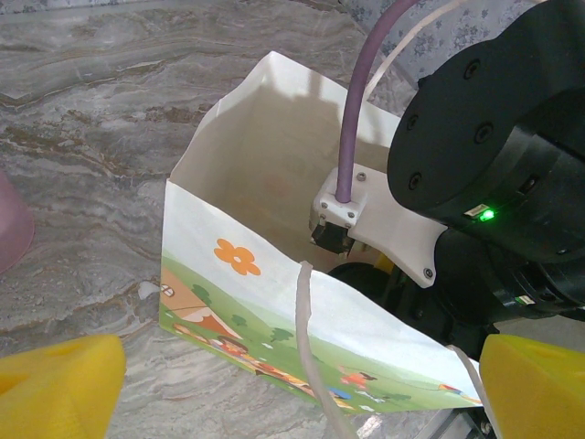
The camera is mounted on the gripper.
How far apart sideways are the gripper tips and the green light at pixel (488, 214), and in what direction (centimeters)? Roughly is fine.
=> Right 6 cm
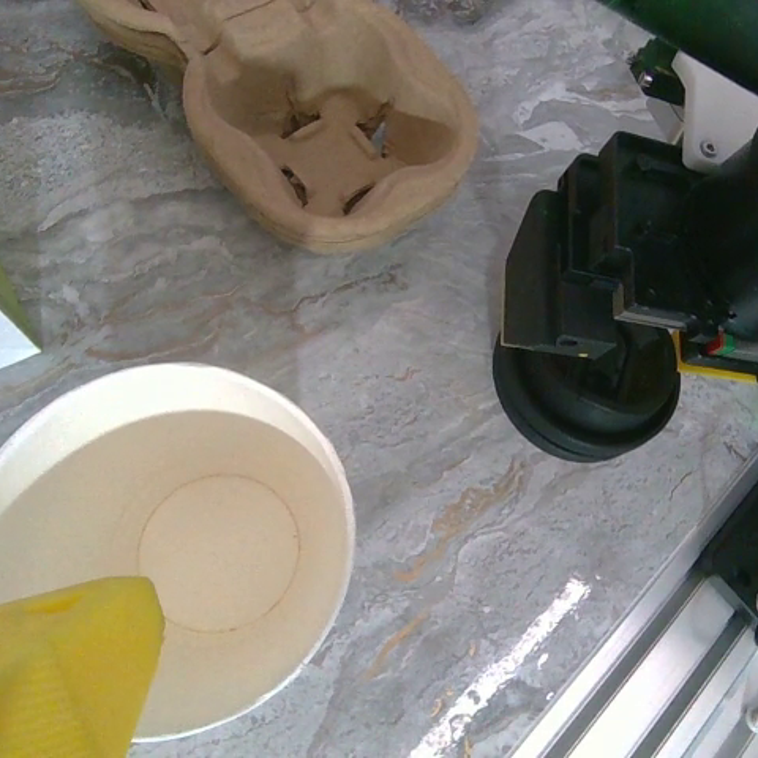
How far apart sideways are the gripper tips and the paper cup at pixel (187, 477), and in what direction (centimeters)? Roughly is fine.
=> Left 11 cm
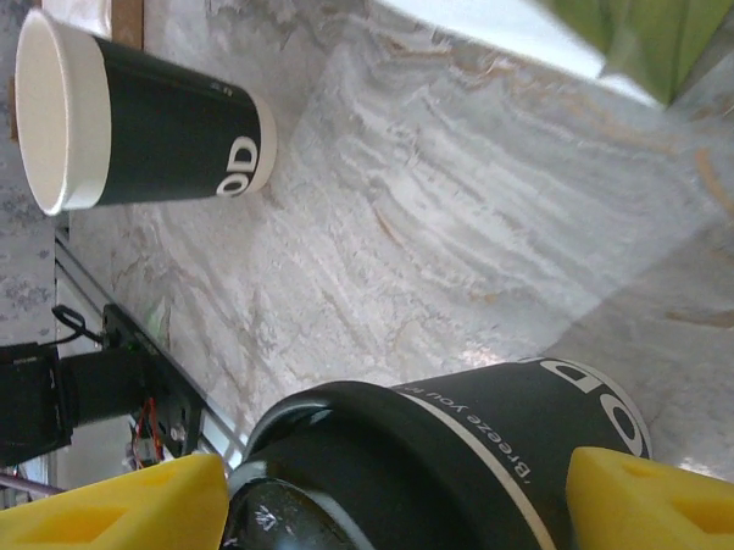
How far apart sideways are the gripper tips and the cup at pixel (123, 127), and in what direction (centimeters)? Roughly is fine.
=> Left 12 cm
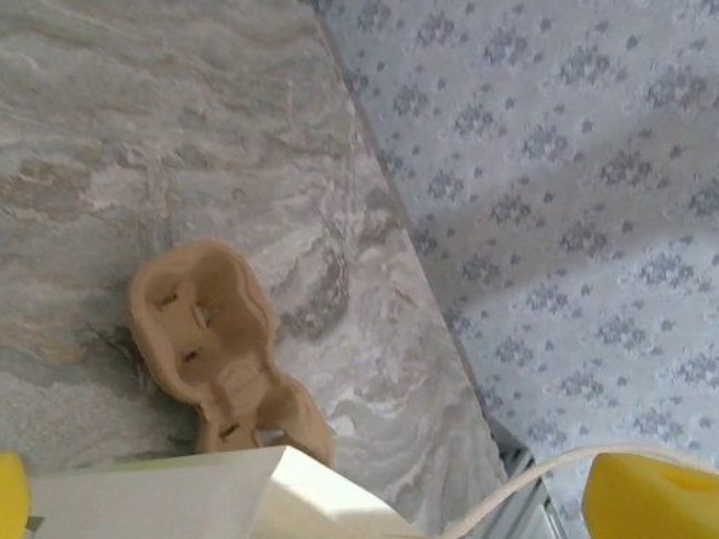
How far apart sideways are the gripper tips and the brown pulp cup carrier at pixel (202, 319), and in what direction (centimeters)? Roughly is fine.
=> Left 8 cm
